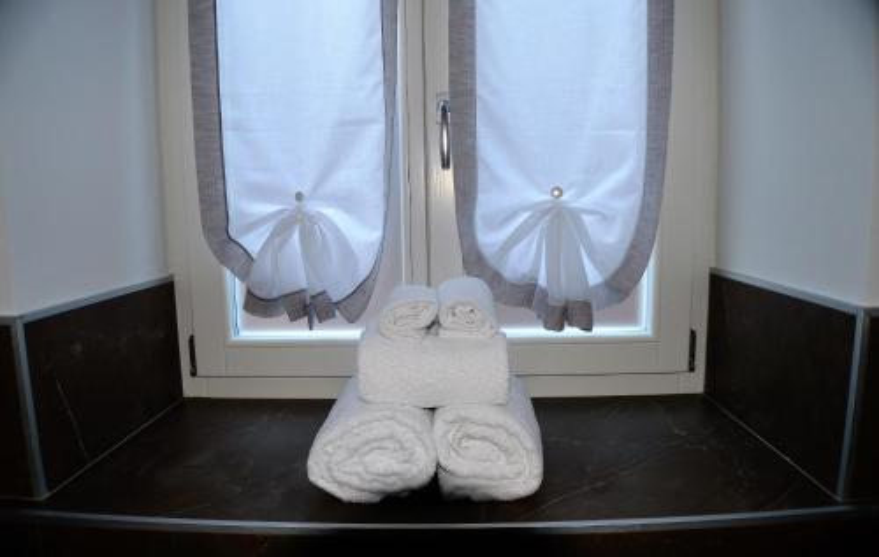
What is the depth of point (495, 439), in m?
0.865
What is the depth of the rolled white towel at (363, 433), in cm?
85.7
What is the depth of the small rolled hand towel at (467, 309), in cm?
95.5
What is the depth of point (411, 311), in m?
0.963
